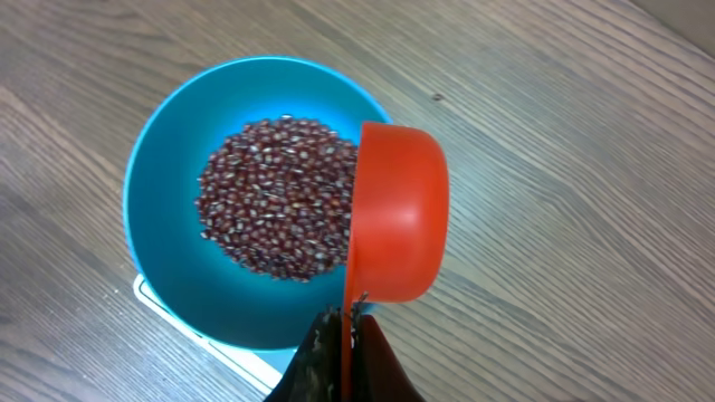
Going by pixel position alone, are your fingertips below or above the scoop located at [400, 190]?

Below

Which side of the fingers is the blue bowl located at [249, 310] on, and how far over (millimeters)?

Left 69 millimeters

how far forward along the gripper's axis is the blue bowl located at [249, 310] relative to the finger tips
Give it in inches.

About 4.4 inches

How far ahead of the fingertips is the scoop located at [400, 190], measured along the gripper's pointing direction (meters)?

About 0.022 meters

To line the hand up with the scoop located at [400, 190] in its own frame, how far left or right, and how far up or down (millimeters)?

Right 13 millimeters, then up 31 millimeters

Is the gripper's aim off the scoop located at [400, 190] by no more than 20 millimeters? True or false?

False

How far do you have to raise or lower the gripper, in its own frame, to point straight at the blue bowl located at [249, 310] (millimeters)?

Down 92 millimeters

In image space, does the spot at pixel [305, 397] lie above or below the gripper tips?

Below

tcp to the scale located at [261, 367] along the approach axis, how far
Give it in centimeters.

About 13.4 centimeters

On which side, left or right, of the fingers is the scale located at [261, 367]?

Left

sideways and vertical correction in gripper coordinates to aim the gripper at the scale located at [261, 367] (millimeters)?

Left 75 millimeters, then down 171 millimeters

